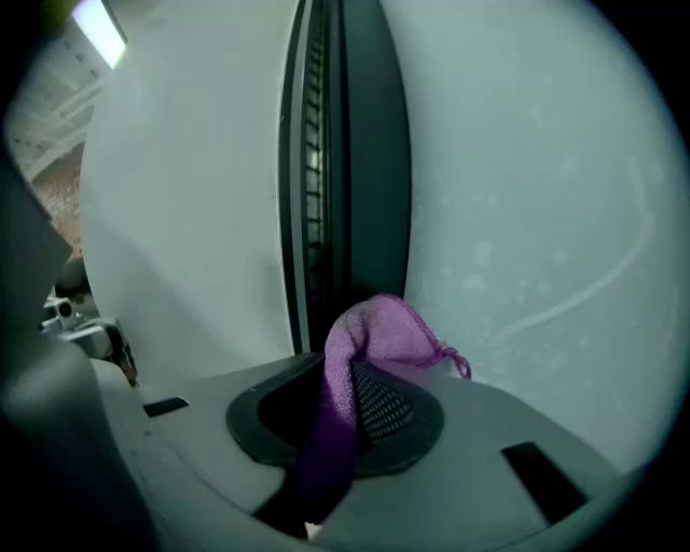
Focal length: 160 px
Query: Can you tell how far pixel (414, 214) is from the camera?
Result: Pixel (414, 214) sits about 4.3 inches away.
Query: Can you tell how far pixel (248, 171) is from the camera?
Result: Pixel (248, 171) sits about 5.4 inches away.
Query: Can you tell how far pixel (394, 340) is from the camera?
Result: Pixel (394, 340) sits about 4.3 inches away.
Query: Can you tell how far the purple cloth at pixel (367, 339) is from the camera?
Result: The purple cloth at pixel (367, 339) sits about 4.3 inches away.
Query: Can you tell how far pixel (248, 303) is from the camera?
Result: Pixel (248, 303) sits about 7.3 inches away.
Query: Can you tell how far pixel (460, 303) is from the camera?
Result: Pixel (460, 303) sits about 3.4 inches away.
